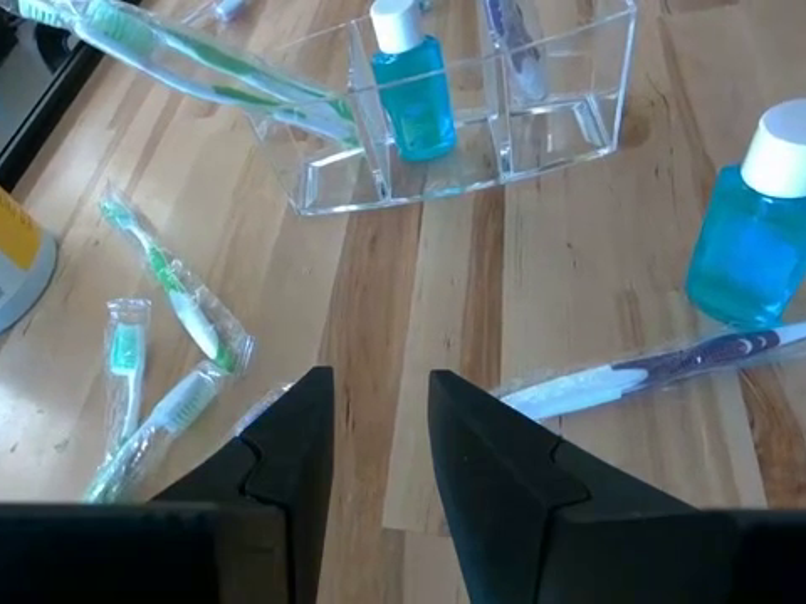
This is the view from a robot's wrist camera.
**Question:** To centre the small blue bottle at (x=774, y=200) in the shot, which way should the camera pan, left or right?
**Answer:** right

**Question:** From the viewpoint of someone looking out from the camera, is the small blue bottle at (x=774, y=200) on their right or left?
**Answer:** right

